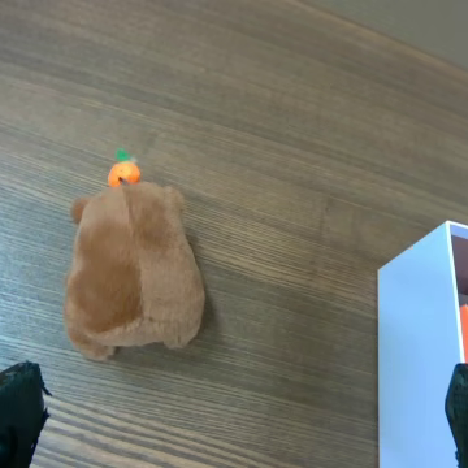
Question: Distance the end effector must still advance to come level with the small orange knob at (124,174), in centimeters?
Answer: approx. 20.1 cm

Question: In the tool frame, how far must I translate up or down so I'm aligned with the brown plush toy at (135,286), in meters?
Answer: down by 0.047 m

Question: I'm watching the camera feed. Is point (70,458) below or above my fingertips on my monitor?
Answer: below

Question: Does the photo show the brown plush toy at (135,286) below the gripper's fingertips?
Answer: no

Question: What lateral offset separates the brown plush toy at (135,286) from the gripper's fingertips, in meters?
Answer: left by 0.057 m

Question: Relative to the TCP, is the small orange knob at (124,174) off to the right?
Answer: no

